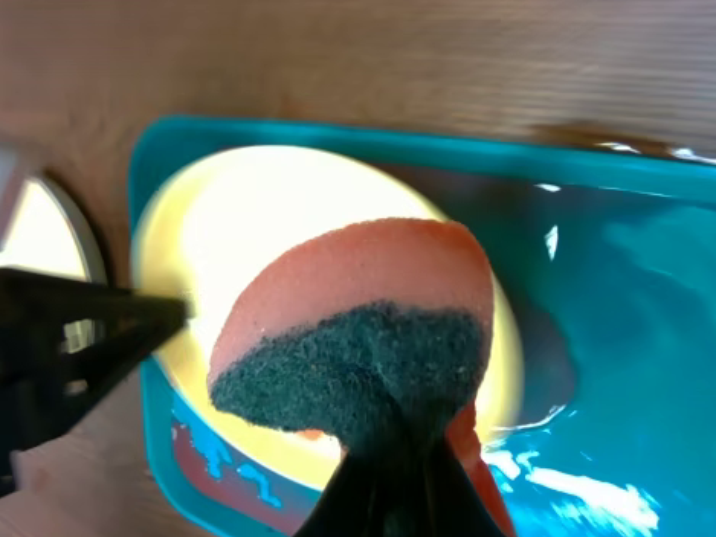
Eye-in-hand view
[INFO] measured depth of the spot at pixel 43,305 (millimetres): 210
[INFO] the plate seen at 245,217 z-depth (millimetres): 307
[INFO] closest to lens, the spot at pixel 426,55 or the spot at pixel 626,43: spot at pixel 626,43
[INFO] 3D distance between the spot at pixel 43,305 and the spot at pixel 626,43 (millimetres): 265
[INFO] which nearer the spot at pixel 539,340 or the spot at pixel 217,67: spot at pixel 539,340
[INFO] lens-to-spot at pixel 328,383 distance (millimetres): 82
